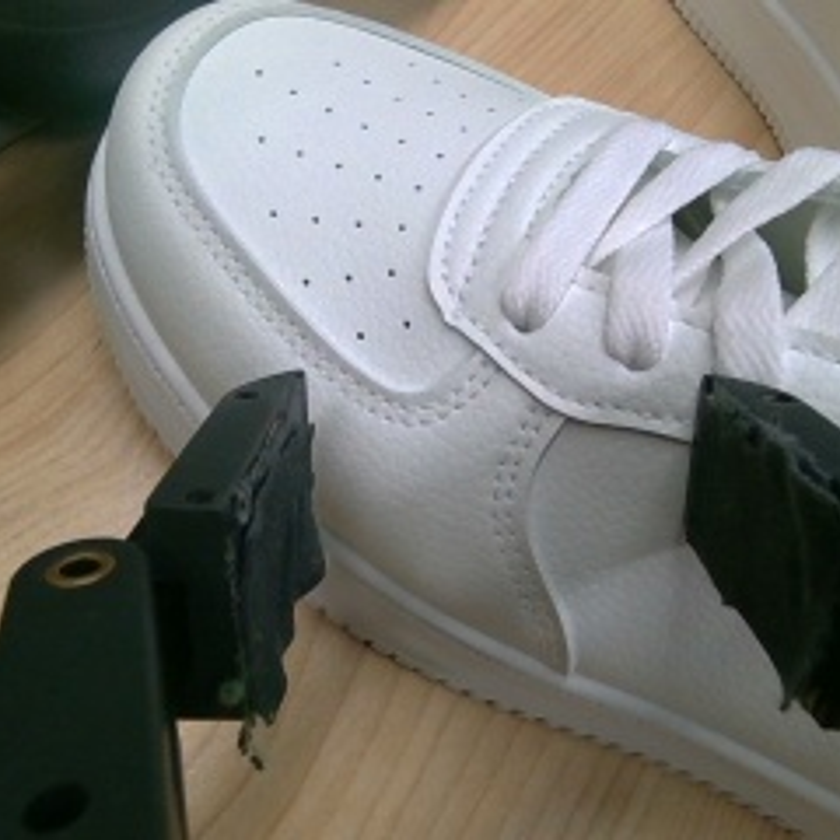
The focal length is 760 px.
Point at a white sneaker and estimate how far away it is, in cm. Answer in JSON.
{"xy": [379, 222], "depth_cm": 12.2}
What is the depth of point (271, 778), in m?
0.137
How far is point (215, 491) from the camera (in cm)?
7.3
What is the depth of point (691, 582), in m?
0.099
